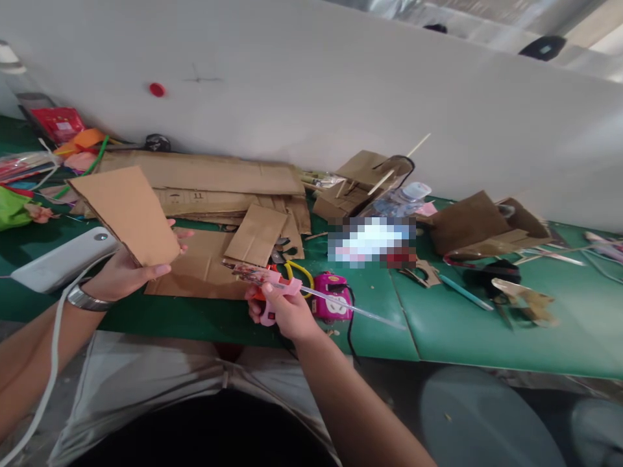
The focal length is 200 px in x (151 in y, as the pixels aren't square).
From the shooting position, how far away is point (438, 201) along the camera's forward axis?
2.847 feet

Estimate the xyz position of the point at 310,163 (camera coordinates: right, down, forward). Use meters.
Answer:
(-0.008, -0.291, 0.665)

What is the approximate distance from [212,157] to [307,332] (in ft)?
1.94

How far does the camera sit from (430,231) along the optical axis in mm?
679

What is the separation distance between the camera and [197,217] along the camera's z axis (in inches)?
15.86

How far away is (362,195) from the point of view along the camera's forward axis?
0.50 metres

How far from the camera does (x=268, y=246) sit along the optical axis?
1.369ft

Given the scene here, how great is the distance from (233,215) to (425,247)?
1.728 feet

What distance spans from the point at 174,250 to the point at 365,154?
0.41 metres

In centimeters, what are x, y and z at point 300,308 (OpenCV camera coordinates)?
(-1.7, 14.4, 30.3)

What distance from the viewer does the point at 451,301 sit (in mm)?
546

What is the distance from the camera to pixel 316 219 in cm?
54.9

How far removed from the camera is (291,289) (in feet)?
0.97

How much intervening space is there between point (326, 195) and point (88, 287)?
47.7 cm

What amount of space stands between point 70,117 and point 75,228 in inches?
15.45

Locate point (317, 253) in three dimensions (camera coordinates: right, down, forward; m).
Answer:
(0.009, 0.060, 0.483)

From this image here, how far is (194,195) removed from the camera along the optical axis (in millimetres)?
416

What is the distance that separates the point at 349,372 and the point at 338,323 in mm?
95
